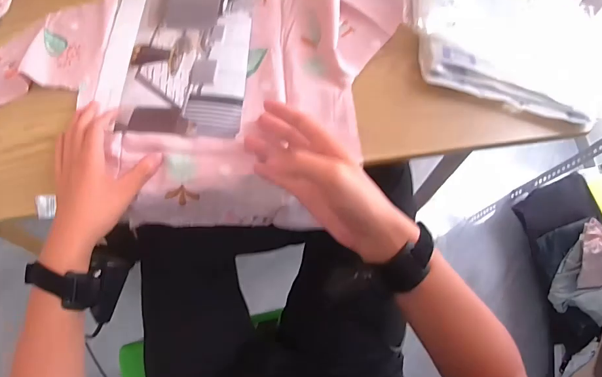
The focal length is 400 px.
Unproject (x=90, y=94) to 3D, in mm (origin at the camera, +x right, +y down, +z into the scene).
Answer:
(-245, -117, 423)

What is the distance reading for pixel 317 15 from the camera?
0.477m

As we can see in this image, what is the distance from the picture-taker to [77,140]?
37.4 centimetres

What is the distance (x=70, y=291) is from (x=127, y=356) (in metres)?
0.407

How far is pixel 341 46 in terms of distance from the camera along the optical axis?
47.9 cm

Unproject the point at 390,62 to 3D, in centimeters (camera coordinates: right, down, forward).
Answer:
(11.5, -15.0, 46.7)

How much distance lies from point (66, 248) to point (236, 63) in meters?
0.277

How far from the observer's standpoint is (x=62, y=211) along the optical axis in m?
0.336

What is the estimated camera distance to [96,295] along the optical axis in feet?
1.142

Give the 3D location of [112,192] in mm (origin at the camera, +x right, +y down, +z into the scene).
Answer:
(-183, 3, 363)

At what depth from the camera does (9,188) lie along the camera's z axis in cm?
38.2

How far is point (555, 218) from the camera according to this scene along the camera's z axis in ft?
3.654

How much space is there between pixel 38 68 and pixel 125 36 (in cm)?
12.4

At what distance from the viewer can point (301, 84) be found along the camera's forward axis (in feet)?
1.471

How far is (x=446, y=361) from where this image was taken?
35.6 cm
